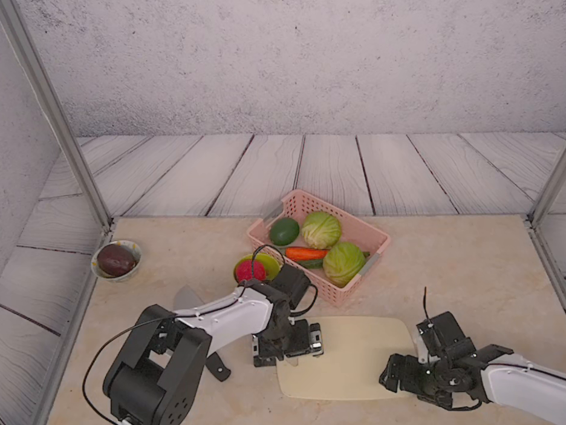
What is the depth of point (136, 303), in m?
1.082
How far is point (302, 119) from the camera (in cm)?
104.8
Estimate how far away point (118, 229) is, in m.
1.245
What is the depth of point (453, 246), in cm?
117.6
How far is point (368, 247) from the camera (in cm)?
114.0
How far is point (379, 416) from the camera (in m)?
0.885
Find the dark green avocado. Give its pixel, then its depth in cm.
(283, 230), 115.0 cm
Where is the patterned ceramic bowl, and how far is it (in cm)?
(134, 247), 111.8 cm
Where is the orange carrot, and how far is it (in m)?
(294, 253), 1.120 m
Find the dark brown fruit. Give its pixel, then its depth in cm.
(114, 259), 106.5 cm
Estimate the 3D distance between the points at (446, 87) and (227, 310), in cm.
71.0
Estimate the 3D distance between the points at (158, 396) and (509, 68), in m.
0.930
